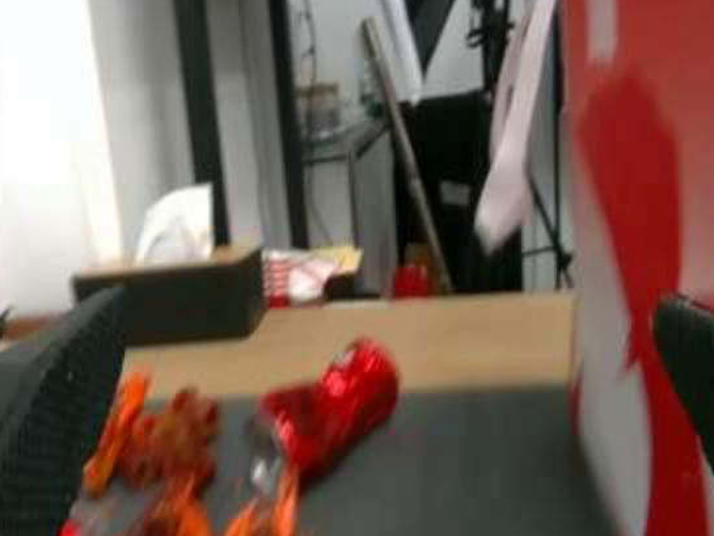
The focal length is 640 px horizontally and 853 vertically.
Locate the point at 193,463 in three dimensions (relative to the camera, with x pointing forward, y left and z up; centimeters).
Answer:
(50.7, 13.2, -11.8)

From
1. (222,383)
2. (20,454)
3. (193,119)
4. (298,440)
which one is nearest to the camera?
(20,454)

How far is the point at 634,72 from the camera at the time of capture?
10.21 inches

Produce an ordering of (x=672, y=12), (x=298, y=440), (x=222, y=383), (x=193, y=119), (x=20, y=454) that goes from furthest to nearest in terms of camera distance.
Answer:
(x=193, y=119) > (x=222, y=383) > (x=298, y=440) > (x=672, y=12) > (x=20, y=454)

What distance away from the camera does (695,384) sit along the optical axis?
0.112 meters

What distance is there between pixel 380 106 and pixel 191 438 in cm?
225.3

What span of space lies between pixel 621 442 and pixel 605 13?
15.6cm

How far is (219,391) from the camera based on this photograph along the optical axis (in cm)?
66.5

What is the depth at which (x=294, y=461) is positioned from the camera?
1.524ft

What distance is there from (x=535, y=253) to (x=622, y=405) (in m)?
2.552

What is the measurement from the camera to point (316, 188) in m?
1.916

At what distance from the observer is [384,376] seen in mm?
550

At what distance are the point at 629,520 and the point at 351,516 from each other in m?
0.200

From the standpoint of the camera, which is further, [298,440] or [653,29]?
[298,440]

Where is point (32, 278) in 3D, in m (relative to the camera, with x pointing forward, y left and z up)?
(0.897, 0.466, -0.011)

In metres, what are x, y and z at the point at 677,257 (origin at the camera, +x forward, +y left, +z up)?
(0.242, -0.121, 0.003)

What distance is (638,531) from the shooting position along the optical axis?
30.9cm

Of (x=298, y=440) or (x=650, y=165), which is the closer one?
(x=650, y=165)

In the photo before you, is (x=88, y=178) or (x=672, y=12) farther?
(x=88, y=178)

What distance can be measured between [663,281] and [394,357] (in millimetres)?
452

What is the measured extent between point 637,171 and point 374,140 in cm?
204.4

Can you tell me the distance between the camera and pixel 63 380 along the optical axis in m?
0.095

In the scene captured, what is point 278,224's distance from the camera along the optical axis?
5.053 ft
